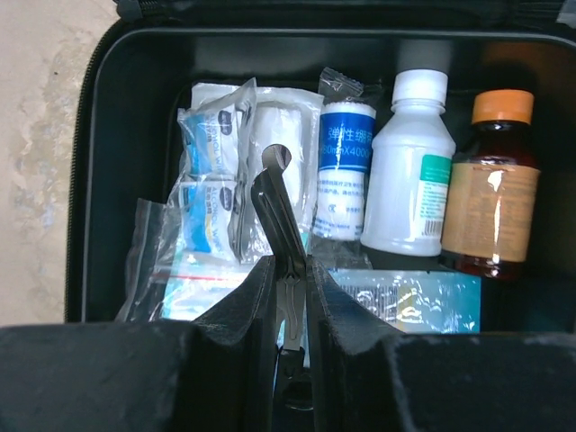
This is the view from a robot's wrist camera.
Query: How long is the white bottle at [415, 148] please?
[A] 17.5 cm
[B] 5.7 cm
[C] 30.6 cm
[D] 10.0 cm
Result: [D] 10.0 cm
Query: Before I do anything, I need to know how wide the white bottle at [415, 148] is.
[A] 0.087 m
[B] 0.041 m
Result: [B] 0.041 m
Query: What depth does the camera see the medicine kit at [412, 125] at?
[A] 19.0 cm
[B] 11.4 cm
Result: [A] 19.0 cm
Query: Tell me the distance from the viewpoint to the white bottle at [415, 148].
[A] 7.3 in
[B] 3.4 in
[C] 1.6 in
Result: [A] 7.3 in
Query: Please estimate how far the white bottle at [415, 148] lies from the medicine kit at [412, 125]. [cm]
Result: 1.4 cm
